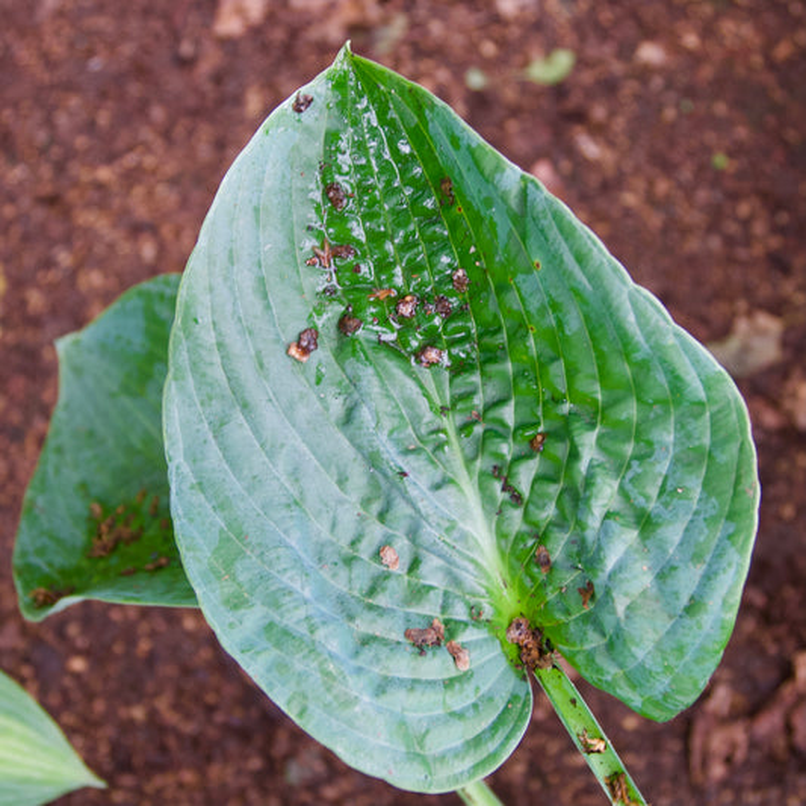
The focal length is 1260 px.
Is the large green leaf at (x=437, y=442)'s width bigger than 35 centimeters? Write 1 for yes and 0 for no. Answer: 0
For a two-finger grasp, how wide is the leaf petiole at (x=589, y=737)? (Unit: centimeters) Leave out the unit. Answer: 0.9
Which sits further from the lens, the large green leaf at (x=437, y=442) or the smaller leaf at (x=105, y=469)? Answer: smaller leaf
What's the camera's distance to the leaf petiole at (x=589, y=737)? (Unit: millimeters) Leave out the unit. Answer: 385
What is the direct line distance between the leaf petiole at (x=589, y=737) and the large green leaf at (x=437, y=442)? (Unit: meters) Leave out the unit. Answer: 0.101
